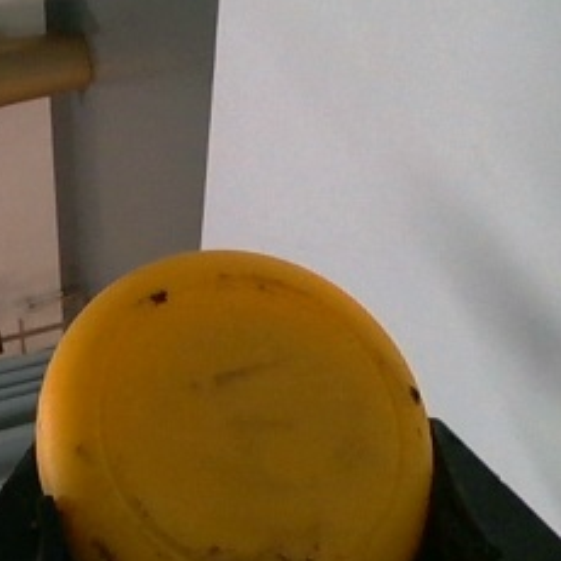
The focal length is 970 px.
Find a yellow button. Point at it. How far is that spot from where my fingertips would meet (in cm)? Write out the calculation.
Where the fingertips would meet: at (215, 453), depth: about 10.0 cm
Yellow button: at (231, 431), depth: about 8.1 cm
Ahead = object depth - fingertip depth = 8.1 - 10.0 = -1.9 cm
Right of the fingertips: about 0.0 cm
Down from the fingertips: about -0.6 cm
Distance = sqrt(ahead^2 + right^2 + down^2) = sqrt((-1.9)^2 + 0.0^2 + (-0.6)^2) = 2.0 cm
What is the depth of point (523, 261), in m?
0.287
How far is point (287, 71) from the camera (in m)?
0.418
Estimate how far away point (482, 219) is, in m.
0.303
